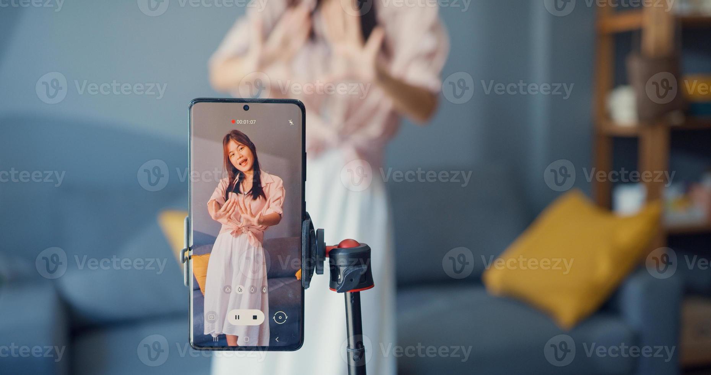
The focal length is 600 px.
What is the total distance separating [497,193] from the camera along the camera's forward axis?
2.25 meters

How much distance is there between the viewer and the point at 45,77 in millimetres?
1944

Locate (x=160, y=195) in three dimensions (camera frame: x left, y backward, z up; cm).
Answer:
(63, -194, -3)

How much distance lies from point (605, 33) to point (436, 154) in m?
0.83

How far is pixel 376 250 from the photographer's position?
106cm

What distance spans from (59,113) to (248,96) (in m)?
0.76

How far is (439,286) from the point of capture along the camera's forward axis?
2.15m

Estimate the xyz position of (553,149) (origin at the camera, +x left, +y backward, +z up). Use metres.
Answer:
(-0.80, -2.42, 0.15)

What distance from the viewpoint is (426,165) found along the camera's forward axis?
2352 millimetres

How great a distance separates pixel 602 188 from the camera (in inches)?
98.6

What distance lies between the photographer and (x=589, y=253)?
1.82 meters

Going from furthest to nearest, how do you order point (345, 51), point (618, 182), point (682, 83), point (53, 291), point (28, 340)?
1. point (618, 182)
2. point (682, 83)
3. point (53, 291)
4. point (28, 340)
5. point (345, 51)

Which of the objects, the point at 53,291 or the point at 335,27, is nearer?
the point at 335,27

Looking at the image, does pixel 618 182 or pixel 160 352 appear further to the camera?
pixel 618 182

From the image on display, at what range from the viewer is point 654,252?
7.36ft

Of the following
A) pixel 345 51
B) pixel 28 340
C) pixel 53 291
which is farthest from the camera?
pixel 53 291

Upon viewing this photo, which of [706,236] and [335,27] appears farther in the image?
[706,236]

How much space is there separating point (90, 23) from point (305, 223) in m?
1.75

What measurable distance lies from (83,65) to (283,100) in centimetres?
168

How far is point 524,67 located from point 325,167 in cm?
165

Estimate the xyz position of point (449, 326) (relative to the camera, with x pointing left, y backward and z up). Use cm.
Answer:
(-27, -173, -40)

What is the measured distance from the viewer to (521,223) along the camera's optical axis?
7.45 ft

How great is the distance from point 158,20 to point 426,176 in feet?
3.57
